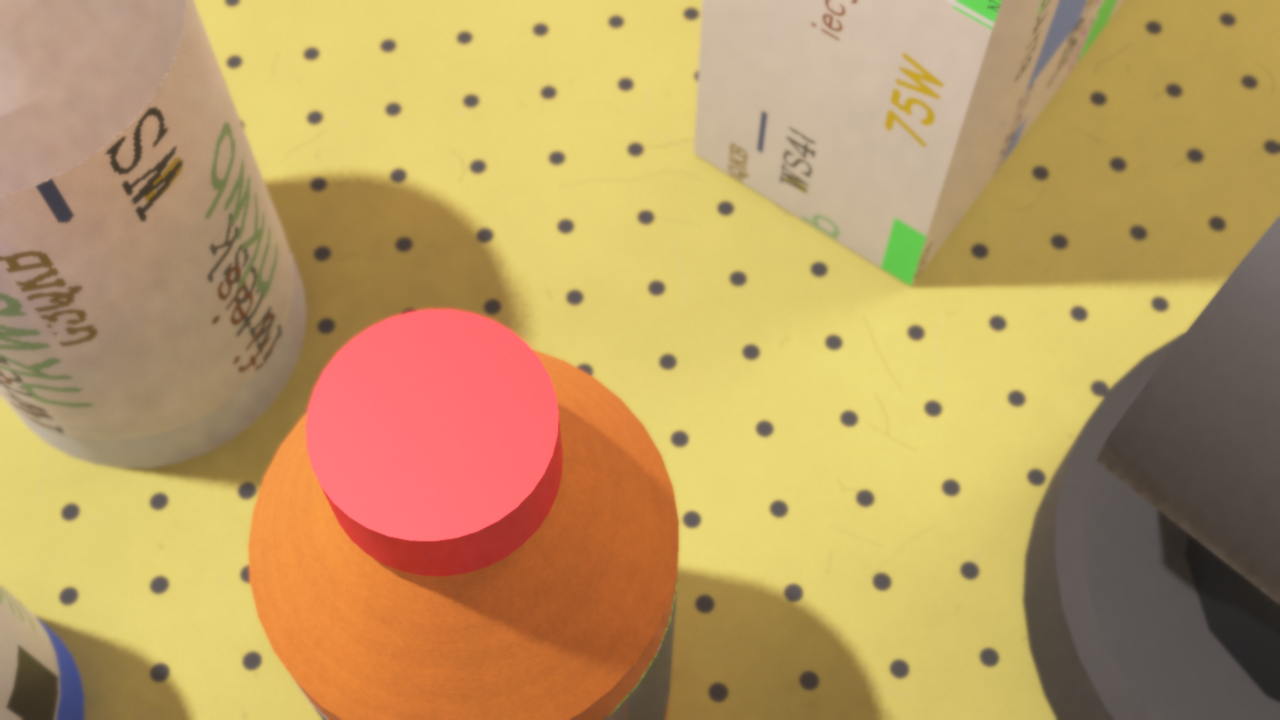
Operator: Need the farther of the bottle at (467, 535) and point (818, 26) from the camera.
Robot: The more distant is point (818, 26).
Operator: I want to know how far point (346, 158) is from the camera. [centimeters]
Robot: 36.6 cm, roughly.
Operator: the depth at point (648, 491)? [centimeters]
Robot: Approximately 22.9 cm.
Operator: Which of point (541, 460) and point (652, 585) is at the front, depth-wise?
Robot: Point (541, 460) is in front.
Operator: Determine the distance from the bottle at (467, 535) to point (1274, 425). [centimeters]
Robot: They're about 10.7 cm apart.
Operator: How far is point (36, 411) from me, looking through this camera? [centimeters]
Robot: Looks like 31.4 cm.
